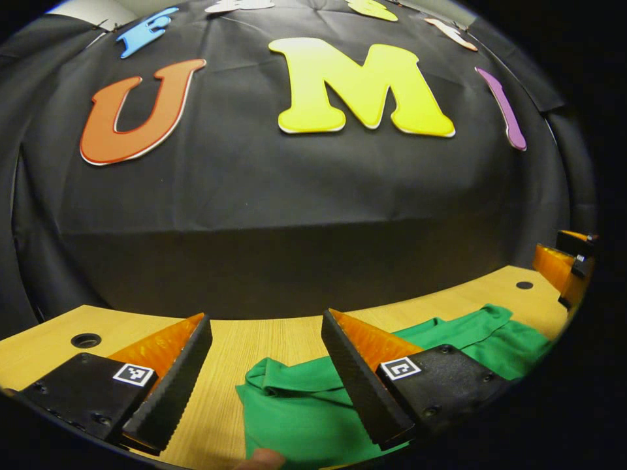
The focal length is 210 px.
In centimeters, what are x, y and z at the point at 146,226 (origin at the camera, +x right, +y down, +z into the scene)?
(-25.4, -1.6, 24.7)

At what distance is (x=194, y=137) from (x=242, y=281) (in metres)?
0.276

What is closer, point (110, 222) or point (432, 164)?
point (110, 222)

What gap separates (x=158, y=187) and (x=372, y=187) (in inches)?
13.18

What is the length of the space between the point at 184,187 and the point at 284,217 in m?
0.160

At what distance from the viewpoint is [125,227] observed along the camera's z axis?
0.780 ft

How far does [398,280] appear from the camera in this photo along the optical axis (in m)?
0.362

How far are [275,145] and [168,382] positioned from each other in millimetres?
323

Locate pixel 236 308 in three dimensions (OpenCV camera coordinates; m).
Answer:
(-0.127, 0.143, 0.317)

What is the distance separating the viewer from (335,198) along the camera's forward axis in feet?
0.997

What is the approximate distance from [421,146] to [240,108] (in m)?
0.331

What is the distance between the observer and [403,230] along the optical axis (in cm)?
34.3

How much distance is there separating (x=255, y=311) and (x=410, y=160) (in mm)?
402

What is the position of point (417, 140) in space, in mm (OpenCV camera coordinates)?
(208, -201, 328)

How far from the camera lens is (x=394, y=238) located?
13.45 inches

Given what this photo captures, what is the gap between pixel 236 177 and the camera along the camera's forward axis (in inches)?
10.83

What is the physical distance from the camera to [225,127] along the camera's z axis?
0.865 ft

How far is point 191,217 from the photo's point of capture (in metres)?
0.263

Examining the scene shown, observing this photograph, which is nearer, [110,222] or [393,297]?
[110,222]

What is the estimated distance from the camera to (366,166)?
0.311 m
